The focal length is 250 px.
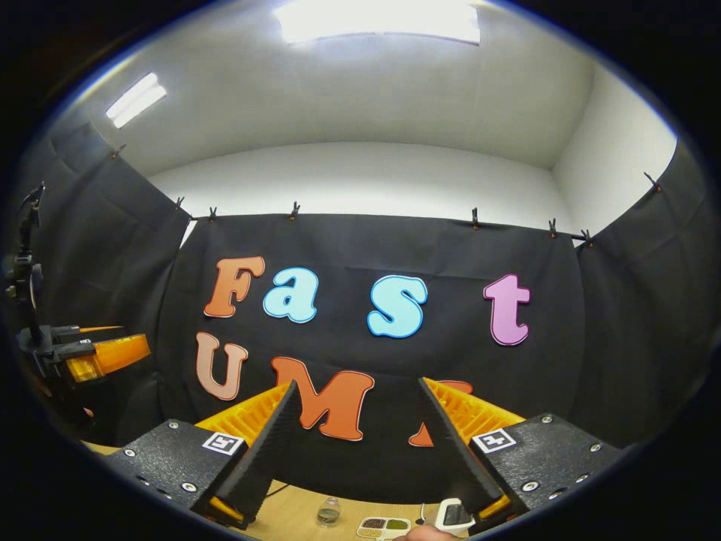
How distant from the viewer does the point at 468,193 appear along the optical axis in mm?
1557

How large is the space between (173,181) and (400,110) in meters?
2.372

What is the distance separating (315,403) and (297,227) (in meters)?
0.800

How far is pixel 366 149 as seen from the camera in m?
1.703

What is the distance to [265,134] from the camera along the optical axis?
1691 mm

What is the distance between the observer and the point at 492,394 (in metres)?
0.574

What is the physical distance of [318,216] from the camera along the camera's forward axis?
3.427 feet

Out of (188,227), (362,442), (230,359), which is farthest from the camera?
(188,227)

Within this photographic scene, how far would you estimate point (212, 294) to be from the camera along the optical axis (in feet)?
2.923

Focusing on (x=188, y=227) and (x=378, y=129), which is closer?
(x=188, y=227)

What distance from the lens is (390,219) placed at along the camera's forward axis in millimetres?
974

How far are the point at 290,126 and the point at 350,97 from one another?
60.7 cm

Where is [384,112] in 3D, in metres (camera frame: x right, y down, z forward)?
(0.193, -1.391, 1.471)

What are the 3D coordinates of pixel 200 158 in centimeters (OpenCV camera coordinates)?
(-171.3, -138.2, 189.1)

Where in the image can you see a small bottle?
(328,512)

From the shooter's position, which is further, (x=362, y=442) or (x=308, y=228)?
(x=308, y=228)

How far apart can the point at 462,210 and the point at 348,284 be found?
1149 mm

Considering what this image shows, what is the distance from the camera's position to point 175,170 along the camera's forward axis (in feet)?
6.164
